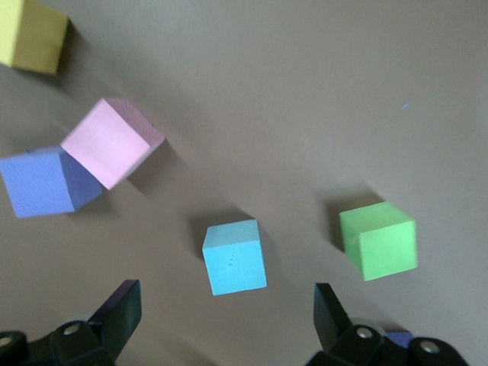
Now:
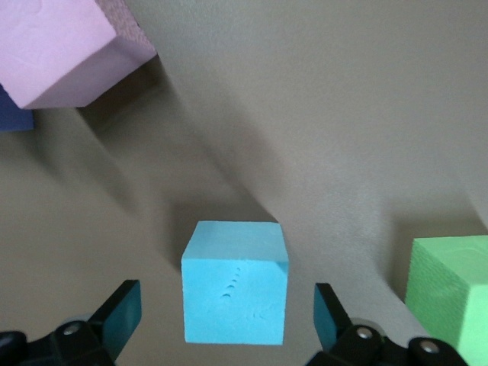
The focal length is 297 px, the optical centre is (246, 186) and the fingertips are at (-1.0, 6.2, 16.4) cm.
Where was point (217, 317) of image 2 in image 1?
[228, 278]
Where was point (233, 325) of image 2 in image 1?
[237, 280]
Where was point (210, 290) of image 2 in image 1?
[221, 263]
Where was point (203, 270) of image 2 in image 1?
[215, 253]
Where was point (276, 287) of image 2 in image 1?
[256, 254]
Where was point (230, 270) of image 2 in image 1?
[229, 250]
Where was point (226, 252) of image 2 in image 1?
[226, 241]
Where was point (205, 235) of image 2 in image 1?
[213, 234]
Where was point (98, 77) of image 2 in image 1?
[139, 162]
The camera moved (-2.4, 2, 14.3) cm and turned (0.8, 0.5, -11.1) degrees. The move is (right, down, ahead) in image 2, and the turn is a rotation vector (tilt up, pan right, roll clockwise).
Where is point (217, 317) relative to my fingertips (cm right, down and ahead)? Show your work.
Match in image 1: (228, 278)
Lens distortion: small
Corrected for the turn = (228, 278) rotated by (-0.8, -0.5, 11.1) degrees = (207, 277)
Shift in y = 277 - 317 = -40 px
Pixels from centre = 277 - 186 = 91 px
Depth = (focal length · move down - pixels from centre · move ahead) / shift = (297 · 2 - 91 · 14.3) / (-40) = (594 - 1301.3) / (-40) = -707.3 / (-40) = 17.7 cm
Right of the camera = (x - centre x) · depth / focal length = (217 - 246) · 17.7 / 297 = -1.7 cm
Down from the camera = (y - centre y) · depth / focal length = (317 - 186) · 17.7 / 297 = 7.8 cm
From the fingertips = (right, down, depth) - fingertips = (-1.7, 7.8, 17.7) - (-1.0, 6.2, 16.4) = (-0.7, 1.6, 1.3) cm
Between the fingers? maybe
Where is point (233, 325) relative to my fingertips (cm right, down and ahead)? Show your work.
Match in image 1: (237, 280)
Lens distortion: small
Corrected for the turn = (237, 280) rotated by (-0.8, -0.5, 11.1) degrees = (216, 281)
Shift in y = 281 - 325 = -44 px
Pixels from centre = 281 - 186 = 95 px
Depth = (focal length · move down - pixels from centre · move ahead) / shift = (297 · 2 - 95 · 14.3) / (-44) = (594 - 1358.5) / (-44) = -764.5 / (-44) = 17.4 cm
Right of the camera = (x - centre x) · depth / focal length = (233 - 246) · 17.4 / 297 = -0.8 cm
Down from the camera = (y - centre y) · depth / focal length = (325 - 186) · 17.4 / 297 = 8.1 cm
From the fingertips = (right, down, depth) - fingertips = (-0.8, 8.1, 17.4) - (-1.0, 6.2, 16.4) = (0.2, 1.9, 1.0) cm
Between the fingers? no
